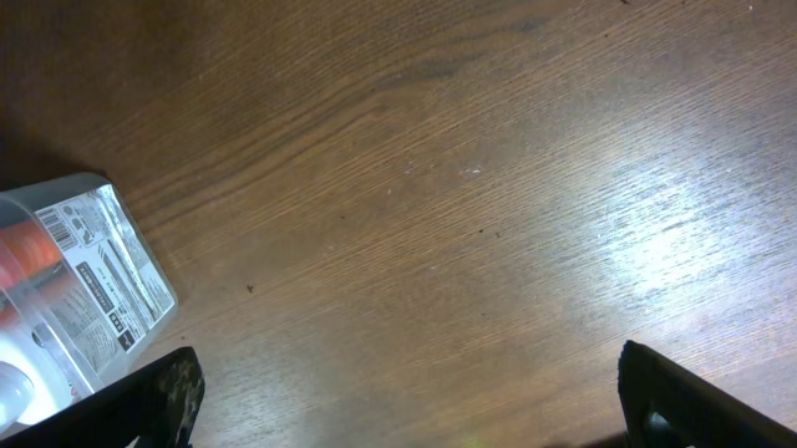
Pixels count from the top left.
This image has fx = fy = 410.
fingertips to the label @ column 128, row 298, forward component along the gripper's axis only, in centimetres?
12.0

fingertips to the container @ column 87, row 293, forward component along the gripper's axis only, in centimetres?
10.1

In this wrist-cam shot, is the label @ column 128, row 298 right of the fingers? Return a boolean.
false

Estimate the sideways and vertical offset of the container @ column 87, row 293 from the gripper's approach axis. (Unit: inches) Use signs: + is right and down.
[-6.3, 1.9]

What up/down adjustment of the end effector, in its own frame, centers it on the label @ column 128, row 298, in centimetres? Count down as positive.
6.5

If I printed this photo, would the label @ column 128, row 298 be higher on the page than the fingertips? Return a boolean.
true

